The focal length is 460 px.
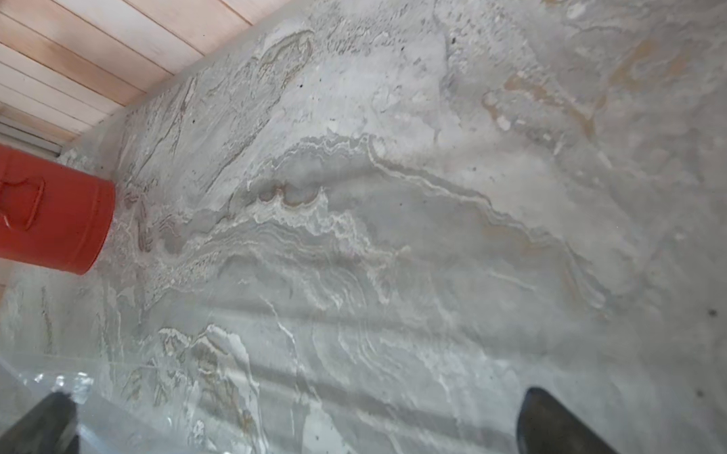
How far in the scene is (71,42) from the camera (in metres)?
0.41

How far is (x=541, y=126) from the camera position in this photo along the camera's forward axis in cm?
16.1

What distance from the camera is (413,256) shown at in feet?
0.59

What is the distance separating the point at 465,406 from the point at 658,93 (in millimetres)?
104

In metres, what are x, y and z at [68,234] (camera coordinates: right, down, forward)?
(-0.265, 0.006, 0.379)

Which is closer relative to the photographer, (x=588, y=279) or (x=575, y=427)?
(x=575, y=427)

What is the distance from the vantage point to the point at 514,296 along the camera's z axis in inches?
6.08

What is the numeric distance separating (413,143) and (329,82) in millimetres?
77

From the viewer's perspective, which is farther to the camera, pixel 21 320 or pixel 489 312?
pixel 21 320

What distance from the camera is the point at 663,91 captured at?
0.14 meters

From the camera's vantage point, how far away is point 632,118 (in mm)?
143

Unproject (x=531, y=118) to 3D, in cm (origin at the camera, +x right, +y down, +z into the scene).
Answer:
(5.6, -3.6, 16.3)

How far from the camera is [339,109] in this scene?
0.23m

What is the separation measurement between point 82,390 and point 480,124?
0.36 m

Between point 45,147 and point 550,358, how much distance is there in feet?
2.54

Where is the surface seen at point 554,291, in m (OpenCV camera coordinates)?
(0.055, 0.016, 0.147)

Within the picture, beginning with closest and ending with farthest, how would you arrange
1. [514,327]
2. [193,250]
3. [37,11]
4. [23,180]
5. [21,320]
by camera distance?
[514,327], [193,250], [23,180], [37,11], [21,320]

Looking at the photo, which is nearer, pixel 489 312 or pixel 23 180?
pixel 489 312

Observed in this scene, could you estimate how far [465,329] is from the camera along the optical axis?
6.38 inches

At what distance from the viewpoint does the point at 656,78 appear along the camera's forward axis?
14.2 centimetres

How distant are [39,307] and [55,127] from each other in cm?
25.5

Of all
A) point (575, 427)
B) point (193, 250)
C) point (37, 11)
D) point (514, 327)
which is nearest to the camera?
point (575, 427)

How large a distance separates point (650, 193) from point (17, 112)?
0.73 m
